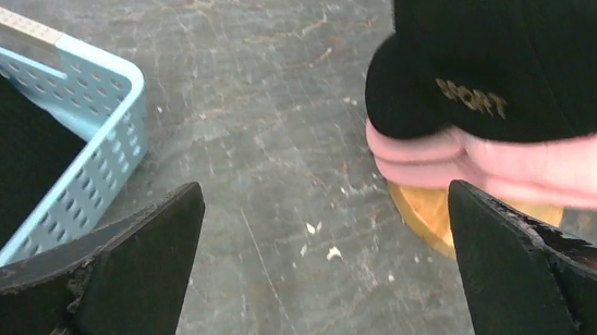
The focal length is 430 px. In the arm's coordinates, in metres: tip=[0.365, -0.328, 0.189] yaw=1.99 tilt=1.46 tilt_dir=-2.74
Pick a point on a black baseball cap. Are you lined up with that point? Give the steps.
Black baseball cap: pixel (533, 35)
Spot straight below the gripper: (274, 300)
Offset right in the image ≈ 0.068 m
Offset up in the image ≈ 0.047 m
Image right, in the arm's axes = (cos(yaw), sin(yaw)) = (cos(1.99), sin(1.99)) = (-0.407, 0.913)
Image up, in the arm's axes = (-sin(yaw), cos(yaw)) = (-0.913, -0.407)
Move = offset right × image right + offset up × image up = 0.068 × (-0.407, 0.913) + 0.047 × (-0.913, -0.407) = (-0.071, 0.043) m
Target = tip + move = (0.365, -0.328) + (-0.071, 0.043) = (0.294, -0.285) m
Distance to move = √((-0.071)² + 0.043²) = 0.083 m
Lined up (within 0.02 m)? 0.083 ≥ 0.02, so no
